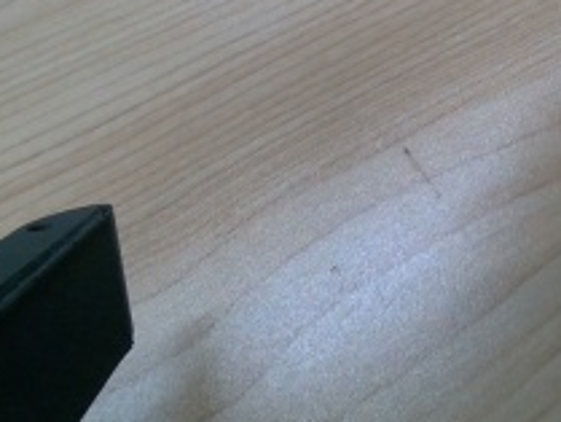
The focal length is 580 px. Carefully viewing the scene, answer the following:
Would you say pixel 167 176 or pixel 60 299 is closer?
pixel 60 299

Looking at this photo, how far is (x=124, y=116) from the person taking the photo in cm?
14.4

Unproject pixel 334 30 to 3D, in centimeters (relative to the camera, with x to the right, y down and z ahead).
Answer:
(1.4, -4.5, 14.9)

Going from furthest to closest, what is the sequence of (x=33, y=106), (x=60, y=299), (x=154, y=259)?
(x=33, y=106) > (x=154, y=259) > (x=60, y=299)

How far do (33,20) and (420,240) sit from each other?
0.111 m

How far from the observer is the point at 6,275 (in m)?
0.071

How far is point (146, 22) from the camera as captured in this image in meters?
0.155

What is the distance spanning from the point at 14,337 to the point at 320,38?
0.344ft

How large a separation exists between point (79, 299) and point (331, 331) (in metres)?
0.053

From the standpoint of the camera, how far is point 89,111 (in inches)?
5.75

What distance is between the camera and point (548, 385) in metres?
0.106

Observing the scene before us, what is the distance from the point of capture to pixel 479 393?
4.22 inches

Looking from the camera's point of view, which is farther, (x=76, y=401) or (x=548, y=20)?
(x=548, y=20)

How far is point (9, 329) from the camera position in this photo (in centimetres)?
6.8

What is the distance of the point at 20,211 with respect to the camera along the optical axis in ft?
0.449

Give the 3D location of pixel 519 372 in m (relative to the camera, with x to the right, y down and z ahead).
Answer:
(0.047, 0.032, 0.108)

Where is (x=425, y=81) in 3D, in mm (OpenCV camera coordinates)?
(35, -31, 139)

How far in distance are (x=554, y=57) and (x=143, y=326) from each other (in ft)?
0.376

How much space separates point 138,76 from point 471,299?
0.309 ft

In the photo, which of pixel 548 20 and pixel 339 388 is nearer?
pixel 339 388

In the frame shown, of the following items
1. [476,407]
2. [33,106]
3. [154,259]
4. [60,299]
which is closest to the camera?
[60,299]

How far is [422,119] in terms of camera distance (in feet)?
0.442

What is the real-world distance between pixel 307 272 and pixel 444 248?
30 mm
